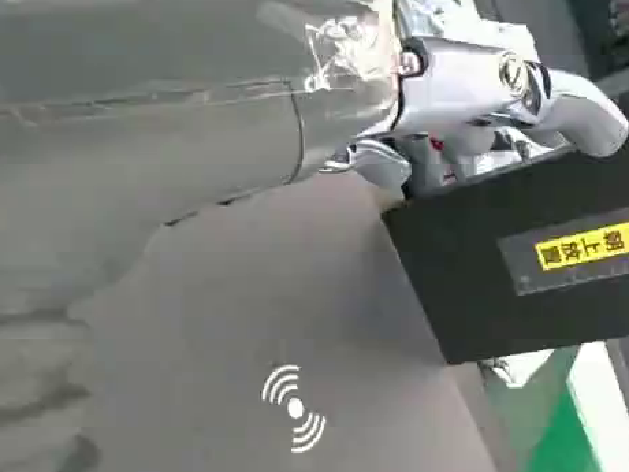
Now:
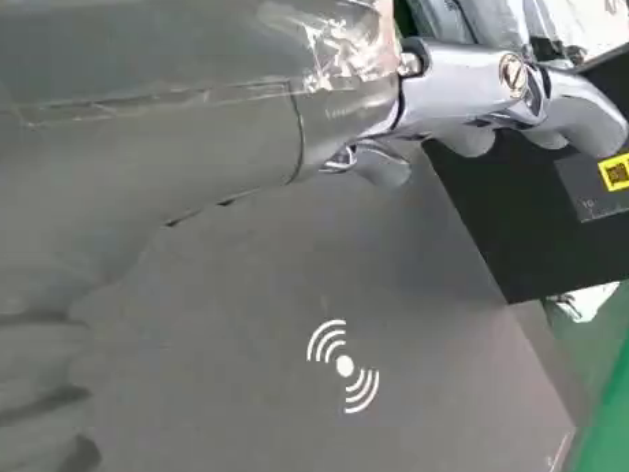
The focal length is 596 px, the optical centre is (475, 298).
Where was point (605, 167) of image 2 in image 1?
[541, 248]
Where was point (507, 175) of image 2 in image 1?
[455, 249]
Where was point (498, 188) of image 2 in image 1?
[446, 259]
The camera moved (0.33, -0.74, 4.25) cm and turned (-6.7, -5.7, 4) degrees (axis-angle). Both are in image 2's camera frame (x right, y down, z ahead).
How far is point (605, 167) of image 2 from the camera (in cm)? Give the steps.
Same point in image 1: (541, 248)
Lens distortion: small
With the camera's turn undone = (541, 248) rotated by (6.7, 5.7, -4) degrees = (597, 169)
Disparity in x = 597 - 605 = -8 px, too small to triangulate
Estimated depth ≈ 37.7 cm
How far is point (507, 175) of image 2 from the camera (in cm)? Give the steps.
Same point in image 1: (455, 249)
Lens distortion: small
With the camera's turn undone = (455, 249) rotated by (6.7, 5.7, -4) degrees = (509, 177)
Disparity in x = 509 - 507 = 2 px, too small to triangulate
Estimated depth ≈ 40.2 cm
